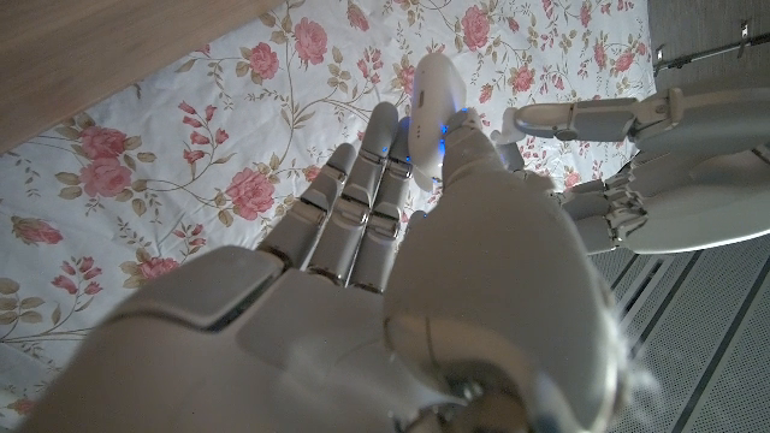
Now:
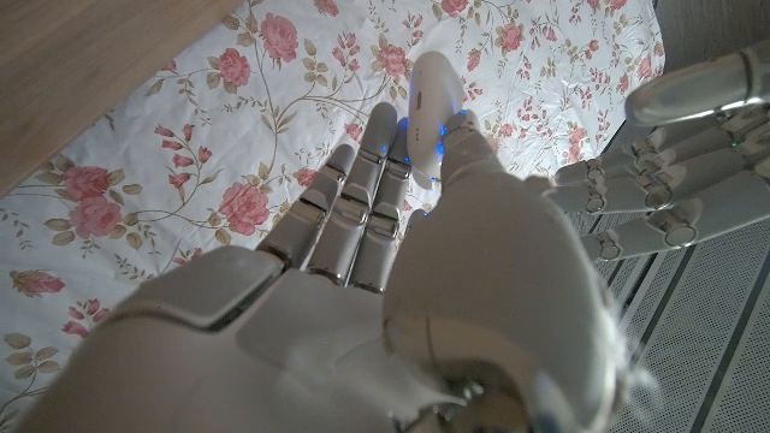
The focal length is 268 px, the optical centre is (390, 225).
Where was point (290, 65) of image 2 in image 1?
[316, 68]
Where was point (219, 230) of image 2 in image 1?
[223, 210]
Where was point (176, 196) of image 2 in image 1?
[187, 171]
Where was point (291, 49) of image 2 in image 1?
[320, 54]
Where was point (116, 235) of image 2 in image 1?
[122, 198]
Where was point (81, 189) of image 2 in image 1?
[96, 148]
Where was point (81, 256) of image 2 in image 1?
[84, 213]
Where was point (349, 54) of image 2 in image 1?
[372, 68]
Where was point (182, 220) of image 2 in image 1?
[189, 195]
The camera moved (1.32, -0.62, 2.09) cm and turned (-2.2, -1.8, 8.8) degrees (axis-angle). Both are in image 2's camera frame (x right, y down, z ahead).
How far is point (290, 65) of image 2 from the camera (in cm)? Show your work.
Same point in image 1: (316, 68)
Lens distortion: small, but non-square pixels can throw off triangulation
Depth by eye ≈ 46.9 cm
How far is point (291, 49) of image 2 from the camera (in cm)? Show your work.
Same point in image 1: (320, 54)
Lens distortion: small, but non-square pixels can throw off triangulation
Depth by eye ≈ 46.3 cm
